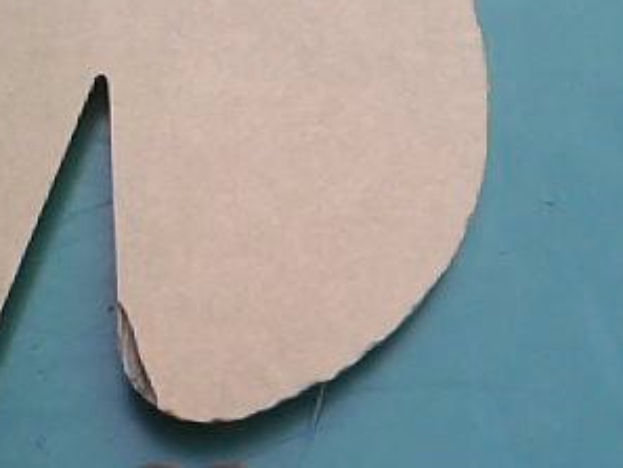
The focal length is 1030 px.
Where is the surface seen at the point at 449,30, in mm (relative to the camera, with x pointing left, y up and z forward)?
(-35, 52, 274)

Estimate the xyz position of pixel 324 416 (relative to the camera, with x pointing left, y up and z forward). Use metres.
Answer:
(-0.003, -0.039, 0.225)

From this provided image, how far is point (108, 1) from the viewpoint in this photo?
26.3 cm

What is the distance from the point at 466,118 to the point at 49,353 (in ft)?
0.382

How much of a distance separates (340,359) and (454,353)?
0.087 ft

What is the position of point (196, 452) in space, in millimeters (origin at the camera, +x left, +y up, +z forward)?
(24, -46, 217)

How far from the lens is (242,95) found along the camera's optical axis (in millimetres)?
255

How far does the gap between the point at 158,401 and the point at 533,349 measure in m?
0.084

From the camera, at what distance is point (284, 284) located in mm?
233

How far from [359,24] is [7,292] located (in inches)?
4.47

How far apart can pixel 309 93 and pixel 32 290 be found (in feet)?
0.274

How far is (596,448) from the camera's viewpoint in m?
0.229

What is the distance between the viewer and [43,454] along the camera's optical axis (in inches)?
8.38

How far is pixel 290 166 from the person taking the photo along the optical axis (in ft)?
0.813

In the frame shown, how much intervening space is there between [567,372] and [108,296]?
0.103 meters

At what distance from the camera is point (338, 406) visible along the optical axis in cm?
22.6

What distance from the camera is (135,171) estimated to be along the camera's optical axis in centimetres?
24.2

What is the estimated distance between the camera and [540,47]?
27.5 cm
